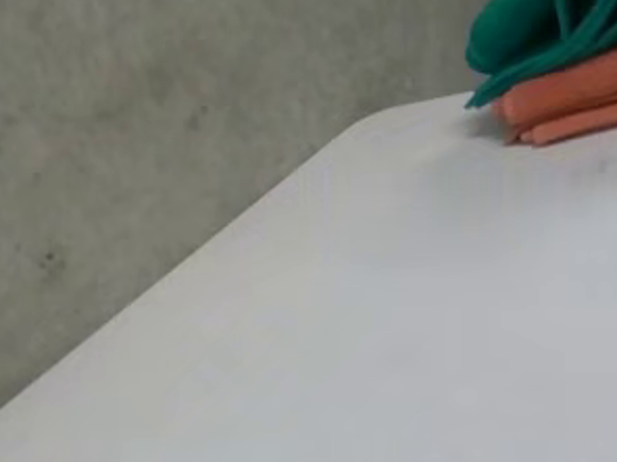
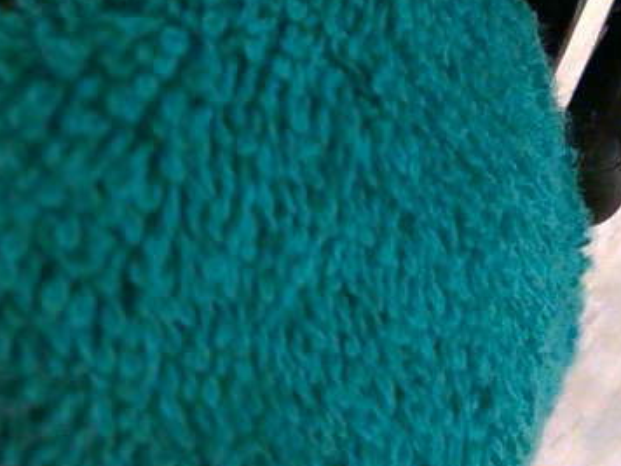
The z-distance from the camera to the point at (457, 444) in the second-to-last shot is 378mm.
